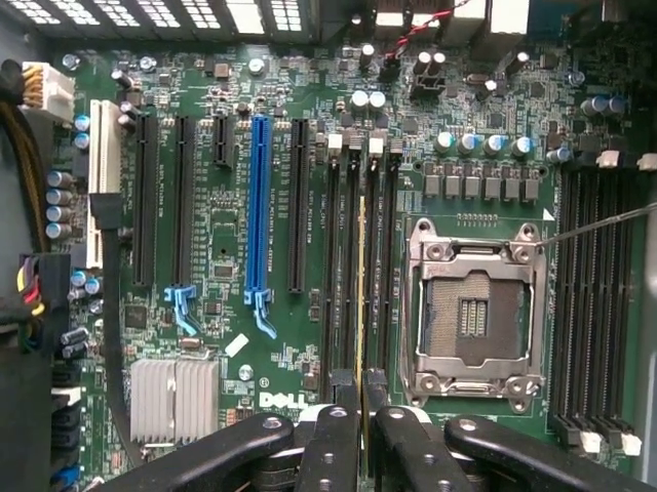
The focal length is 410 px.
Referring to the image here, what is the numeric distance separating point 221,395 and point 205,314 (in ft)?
0.15

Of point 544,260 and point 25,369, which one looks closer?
point 25,369

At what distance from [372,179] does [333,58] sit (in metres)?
0.07

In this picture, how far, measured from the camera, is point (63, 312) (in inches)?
8.42

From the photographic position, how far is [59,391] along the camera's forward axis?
0.21m

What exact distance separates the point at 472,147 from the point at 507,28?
0.06m

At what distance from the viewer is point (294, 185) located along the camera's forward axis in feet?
0.68

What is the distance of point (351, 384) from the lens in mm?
142

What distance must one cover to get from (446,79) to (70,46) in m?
0.20

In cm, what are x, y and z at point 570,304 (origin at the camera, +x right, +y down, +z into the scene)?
(12.9, 2.9, 21.3)

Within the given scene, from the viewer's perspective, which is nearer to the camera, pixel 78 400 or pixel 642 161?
pixel 642 161

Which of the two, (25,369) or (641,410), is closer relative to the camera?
(25,369)

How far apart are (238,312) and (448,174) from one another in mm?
134

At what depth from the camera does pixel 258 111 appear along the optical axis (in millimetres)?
216

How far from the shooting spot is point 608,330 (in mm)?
213

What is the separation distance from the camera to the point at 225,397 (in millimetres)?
220

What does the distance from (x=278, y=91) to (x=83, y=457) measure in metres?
0.23

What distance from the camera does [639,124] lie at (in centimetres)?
21.3

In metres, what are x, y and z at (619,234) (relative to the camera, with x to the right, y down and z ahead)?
(0.156, -0.009, 0.213)

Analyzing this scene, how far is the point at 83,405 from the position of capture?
0.22 metres

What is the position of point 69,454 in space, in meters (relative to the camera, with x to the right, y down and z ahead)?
(-0.138, 0.109, 0.214)
